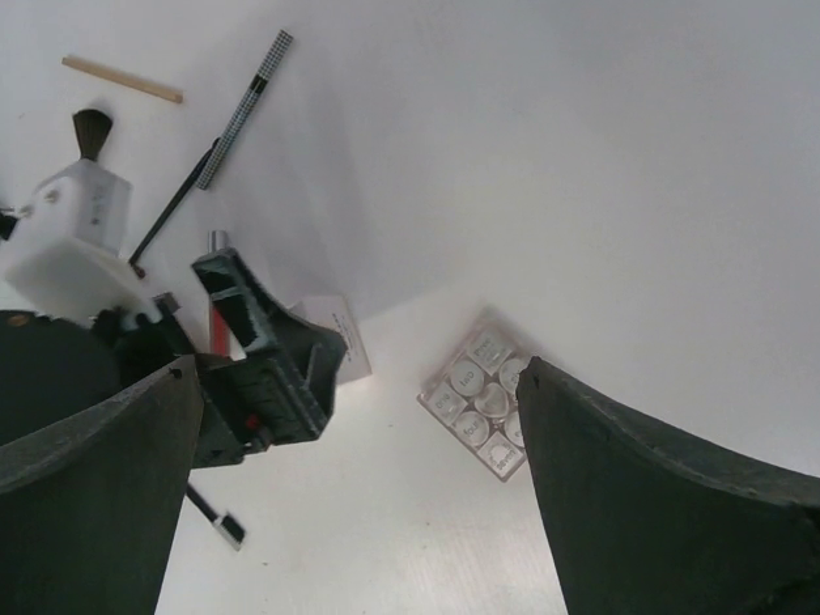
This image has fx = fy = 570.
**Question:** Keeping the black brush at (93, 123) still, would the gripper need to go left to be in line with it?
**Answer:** yes

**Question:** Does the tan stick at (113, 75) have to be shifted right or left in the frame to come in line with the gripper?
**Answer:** right

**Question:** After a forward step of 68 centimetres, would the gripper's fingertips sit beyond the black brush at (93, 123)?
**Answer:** yes

